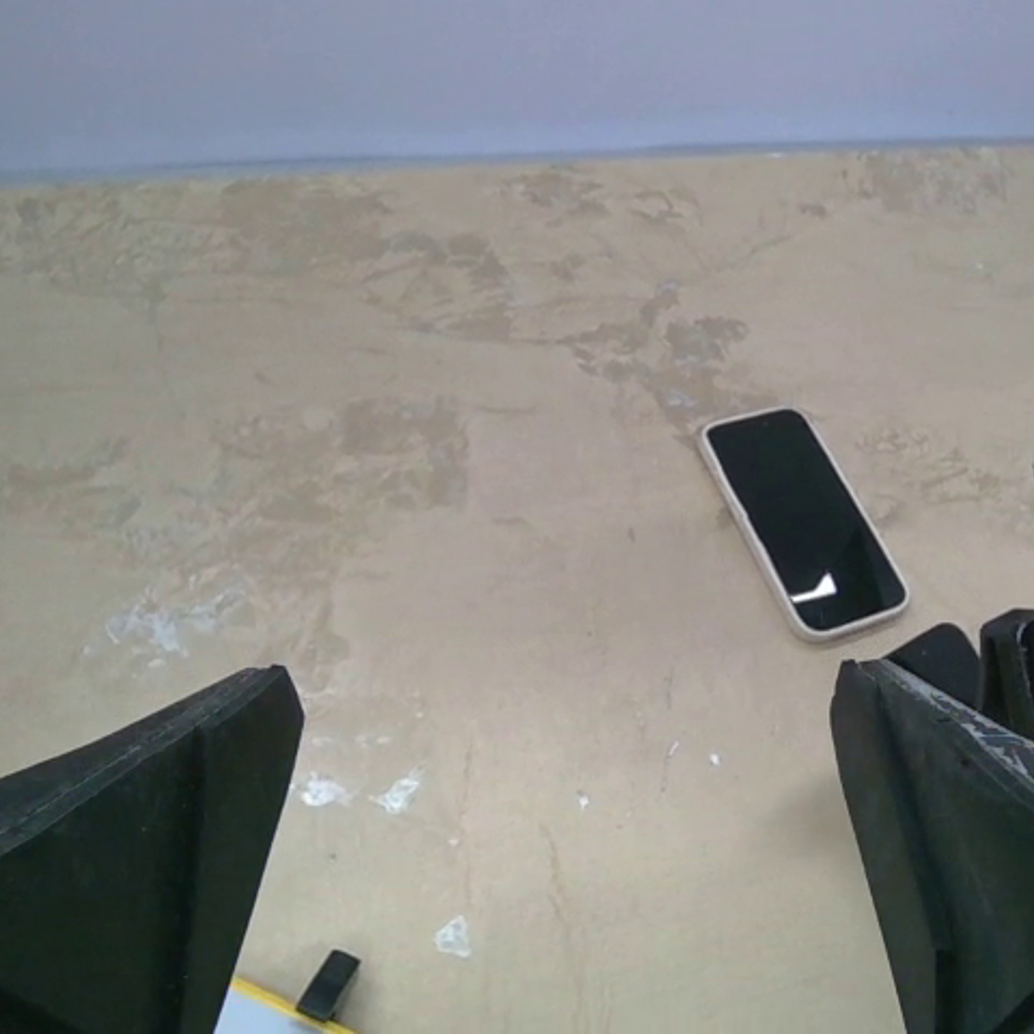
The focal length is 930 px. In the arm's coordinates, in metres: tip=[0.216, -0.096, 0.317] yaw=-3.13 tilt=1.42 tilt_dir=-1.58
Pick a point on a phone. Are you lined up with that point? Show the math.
Phone: pixel (808, 533)
Where the gripper would land if lowered straight down: (491, 973)
Error right in the picture ≈ 0.165 m
Error up in the picture ≈ 0.236 m
Picture right, in the arm's axes = (cos(yaw), sin(yaw)) = (cos(-3.13), sin(-3.13)) = (-1.000, -0.012)
Picture up, in the arm's axes = (-sin(yaw), cos(yaw)) = (0.012, -1.000)
Move = error right × picture right + error up × picture up = 0.165 × (-1.000, -0.012) + 0.236 × (0.012, -1.000) = (-0.162, -0.238) m
New position = tip + move = (0.216, -0.096) + (-0.162, -0.238) = (0.054, -0.334) m
Distance to move = √((-0.162)² + (-0.238)²) = 0.288 m
Lined up (within 0.02 m)? 0.288 ≥ 0.02, so no
